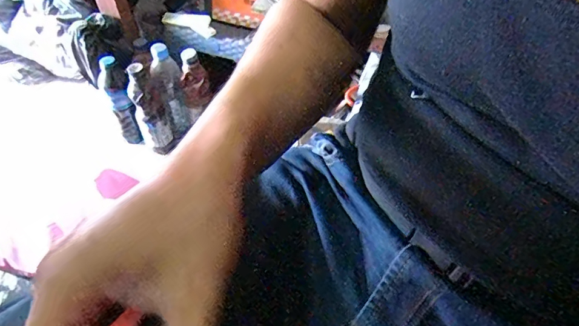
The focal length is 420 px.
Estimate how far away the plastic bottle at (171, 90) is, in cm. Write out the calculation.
Edge pixels: (153, 43), (188, 129)
True span: about 21.2 cm
Apparent span = sqrt((188 - 153)^2 + (129 - 43)^2) = 93 px
Distance = focal length * true span / apparent span = 420 * 21.2 / 93 = 95.7 cm
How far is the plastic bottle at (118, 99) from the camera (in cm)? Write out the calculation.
Edge pixels: (104, 54), (130, 143)
True span: about 20.9 cm
Apparent span = sqrt((130 - 104)^2 + (143 - 54)^2) = 93 px
Distance = focal length * true span / apparent span = 420 * 20.9 / 93 = 94.4 cm
